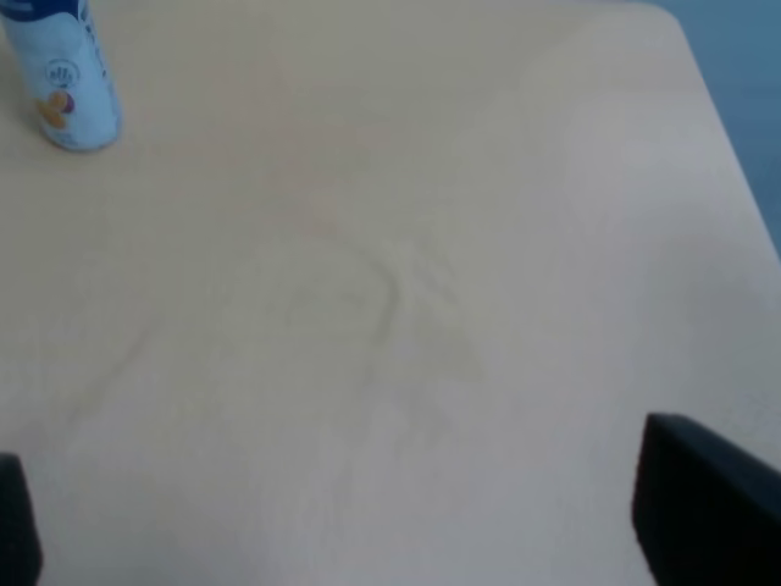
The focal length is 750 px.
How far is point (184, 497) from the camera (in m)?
0.372
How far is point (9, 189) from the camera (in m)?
0.478
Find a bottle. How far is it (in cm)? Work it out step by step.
Pixel: (61, 73)
Edge pixels: (24, 82), (104, 57)
Span in pixels = sqrt((104 - 24)^2 + (82 - 57)^2) = 84 px
True span ≈ 4.9 cm
Distance from the camera = focal length * true span / span in pixels = 750 * 4.9 / 84 = 43.8 cm
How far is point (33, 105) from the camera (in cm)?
47.6
